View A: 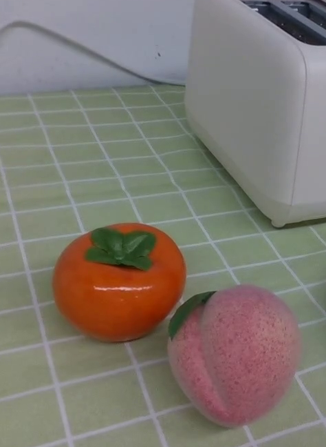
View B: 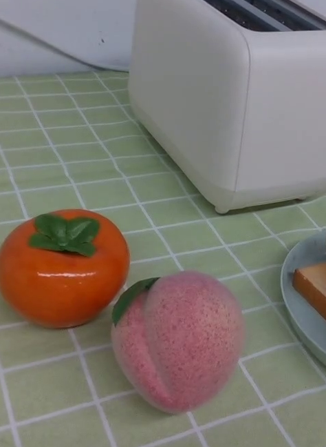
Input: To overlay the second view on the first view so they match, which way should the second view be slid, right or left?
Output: Right
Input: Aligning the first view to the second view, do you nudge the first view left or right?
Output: Left
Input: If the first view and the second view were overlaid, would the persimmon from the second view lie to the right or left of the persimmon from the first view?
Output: Left
